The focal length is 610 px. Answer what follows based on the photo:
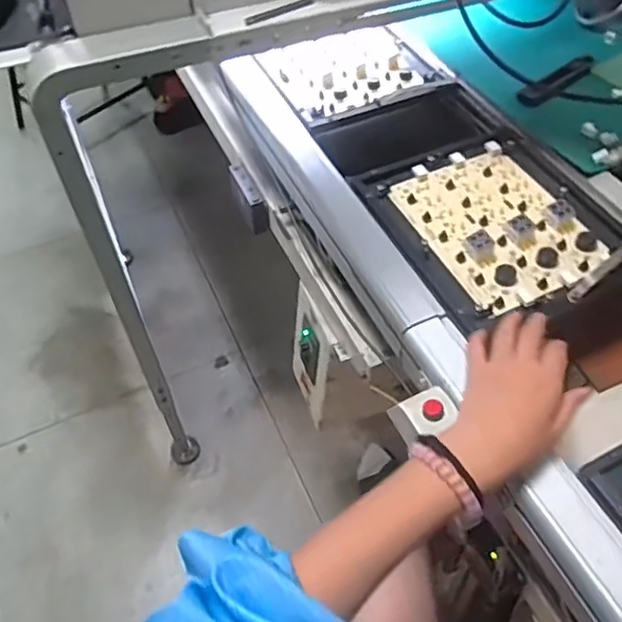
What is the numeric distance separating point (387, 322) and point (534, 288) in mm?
153

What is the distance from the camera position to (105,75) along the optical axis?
2.228 feet

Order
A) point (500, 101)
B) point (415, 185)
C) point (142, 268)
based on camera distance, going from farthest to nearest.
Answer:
point (142, 268) → point (500, 101) → point (415, 185)

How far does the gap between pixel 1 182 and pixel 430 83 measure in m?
1.693

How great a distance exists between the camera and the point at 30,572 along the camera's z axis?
1179 millimetres

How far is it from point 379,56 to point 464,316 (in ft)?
1.643

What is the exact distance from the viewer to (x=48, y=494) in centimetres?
124.3

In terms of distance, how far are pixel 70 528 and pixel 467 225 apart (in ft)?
3.208

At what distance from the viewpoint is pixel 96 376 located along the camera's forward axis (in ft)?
4.976

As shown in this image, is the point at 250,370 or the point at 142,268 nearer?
the point at 250,370

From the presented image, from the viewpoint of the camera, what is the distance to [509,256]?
0.638 m

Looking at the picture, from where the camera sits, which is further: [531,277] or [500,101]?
[500,101]

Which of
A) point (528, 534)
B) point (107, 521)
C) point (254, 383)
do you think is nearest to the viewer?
point (528, 534)

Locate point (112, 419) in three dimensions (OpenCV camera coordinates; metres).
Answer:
(-0.425, 0.231, 1.359)

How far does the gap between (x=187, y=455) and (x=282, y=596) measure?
3.240 ft

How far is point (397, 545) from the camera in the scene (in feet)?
1.401

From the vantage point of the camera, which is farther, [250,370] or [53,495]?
[250,370]

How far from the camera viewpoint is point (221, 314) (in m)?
1.568

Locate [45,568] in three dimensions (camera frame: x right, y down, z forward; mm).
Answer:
(-487, 472, 1182)

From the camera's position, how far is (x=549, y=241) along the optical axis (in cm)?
65.1

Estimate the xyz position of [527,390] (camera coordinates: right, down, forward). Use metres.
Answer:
(0.170, 0.062, 0.476)

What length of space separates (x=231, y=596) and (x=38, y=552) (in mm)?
976

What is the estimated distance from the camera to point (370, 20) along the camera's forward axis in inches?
29.44
